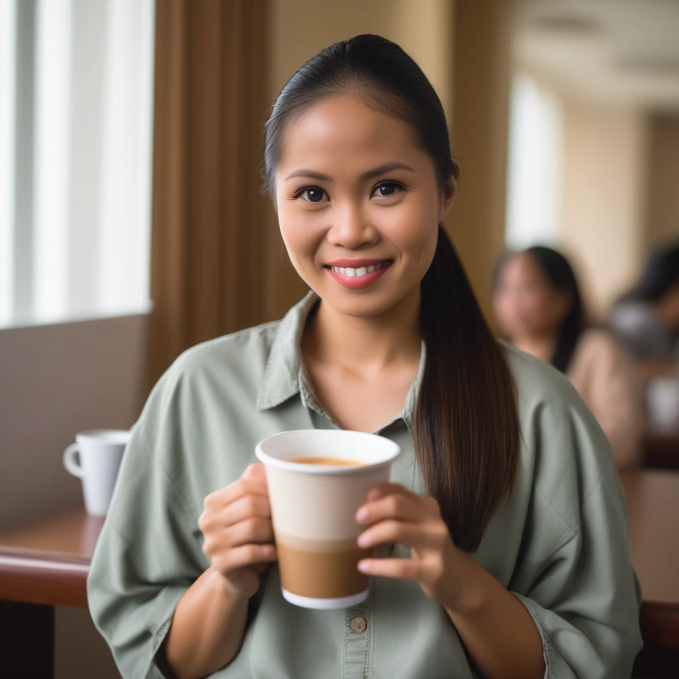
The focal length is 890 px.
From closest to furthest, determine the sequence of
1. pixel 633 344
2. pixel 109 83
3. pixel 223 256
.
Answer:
1. pixel 109 83
2. pixel 223 256
3. pixel 633 344

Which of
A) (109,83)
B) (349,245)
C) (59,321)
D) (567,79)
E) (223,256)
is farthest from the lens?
(567,79)

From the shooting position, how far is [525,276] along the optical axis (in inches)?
116

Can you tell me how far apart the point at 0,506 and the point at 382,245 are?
105cm

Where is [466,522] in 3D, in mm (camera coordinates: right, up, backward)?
(157, -226, -1094)

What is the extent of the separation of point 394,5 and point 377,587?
329 centimetres

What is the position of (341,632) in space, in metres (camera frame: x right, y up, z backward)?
(0.00, -0.37, -1.11)

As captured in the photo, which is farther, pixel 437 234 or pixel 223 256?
pixel 223 256

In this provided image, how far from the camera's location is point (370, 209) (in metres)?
1.05

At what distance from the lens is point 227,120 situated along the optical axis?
2.56 meters

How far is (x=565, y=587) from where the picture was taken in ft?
3.76

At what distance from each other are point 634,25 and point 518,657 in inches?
297

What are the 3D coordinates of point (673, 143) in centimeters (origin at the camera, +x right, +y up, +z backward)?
(553, 324, -1466)

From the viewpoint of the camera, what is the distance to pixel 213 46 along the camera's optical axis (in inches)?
96.3

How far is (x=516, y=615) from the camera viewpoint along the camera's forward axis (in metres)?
1.06

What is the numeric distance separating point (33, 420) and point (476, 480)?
1.03m

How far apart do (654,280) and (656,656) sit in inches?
138

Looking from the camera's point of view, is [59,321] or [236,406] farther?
[59,321]

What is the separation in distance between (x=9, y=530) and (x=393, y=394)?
87 centimetres

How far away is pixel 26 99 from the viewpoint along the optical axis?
6.51ft

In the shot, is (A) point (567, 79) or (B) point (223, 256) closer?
(B) point (223, 256)

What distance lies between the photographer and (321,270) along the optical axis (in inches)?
43.1

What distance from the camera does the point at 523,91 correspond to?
31.1 ft
